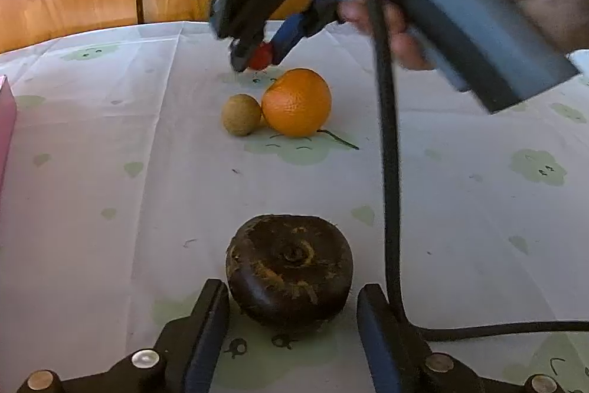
depth from camera for the tablecloth at pixel x=472, y=197
Answer in a sentence.

The depth is 18.2 cm.

4 cm of clearance, enough for the longan at pixel x=241, y=114? Answer yes or no.

Yes.

Distance of the orange at pixel x=296, y=103 from the lens? Tell me briefly.

Somewhere near 19.2 cm.

What's the depth of the longan at pixel x=241, y=114 in this frame? Tell me briefly.

20.0 cm, roughly.

